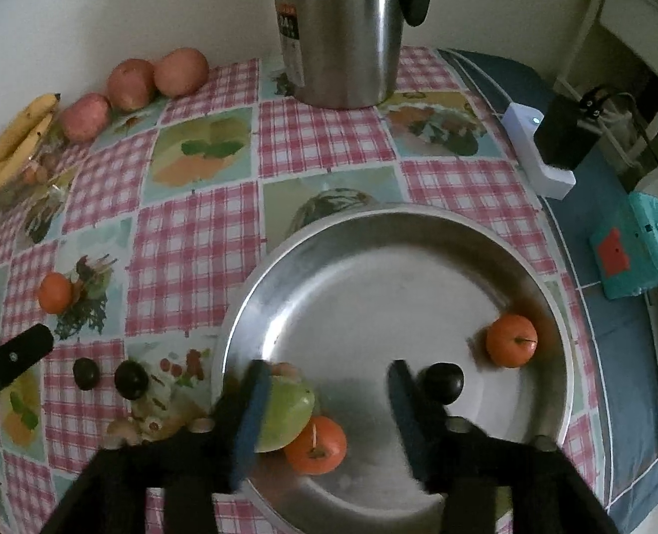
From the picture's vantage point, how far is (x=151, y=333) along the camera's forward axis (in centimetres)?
20.3

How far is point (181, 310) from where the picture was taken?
0.210 meters

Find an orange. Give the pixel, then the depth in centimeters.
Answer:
(318, 446), 14.5 centimeters

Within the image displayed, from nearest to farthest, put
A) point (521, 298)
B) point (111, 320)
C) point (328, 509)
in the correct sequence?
1. point (328, 509)
2. point (521, 298)
3. point (111, 320)

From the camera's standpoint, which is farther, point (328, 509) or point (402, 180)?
point (402, 180)

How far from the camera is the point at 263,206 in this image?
0.800 ft

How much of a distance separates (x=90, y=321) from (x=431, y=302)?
0.285 m

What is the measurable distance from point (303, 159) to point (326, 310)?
0.139 m

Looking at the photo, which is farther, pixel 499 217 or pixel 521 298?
pixel 499 217

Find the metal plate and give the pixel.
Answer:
[378, 296]

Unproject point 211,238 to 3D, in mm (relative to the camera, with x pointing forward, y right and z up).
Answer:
(233, -95, 24)

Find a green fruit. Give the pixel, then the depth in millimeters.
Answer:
(290, 413), 134 millimeters

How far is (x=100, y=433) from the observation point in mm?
169

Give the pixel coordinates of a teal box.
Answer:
(642, 251)

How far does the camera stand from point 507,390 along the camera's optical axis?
176mm

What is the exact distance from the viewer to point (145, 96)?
0.314 meters

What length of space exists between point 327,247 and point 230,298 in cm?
8.0

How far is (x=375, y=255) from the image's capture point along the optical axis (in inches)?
8.44

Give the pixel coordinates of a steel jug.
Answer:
[343,22]

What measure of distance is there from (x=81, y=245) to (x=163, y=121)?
176 mm

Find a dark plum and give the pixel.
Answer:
[445,383]

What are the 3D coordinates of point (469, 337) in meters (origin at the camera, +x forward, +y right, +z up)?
(0.195, 0.100, -0.048)

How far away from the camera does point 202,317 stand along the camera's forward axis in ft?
0.681
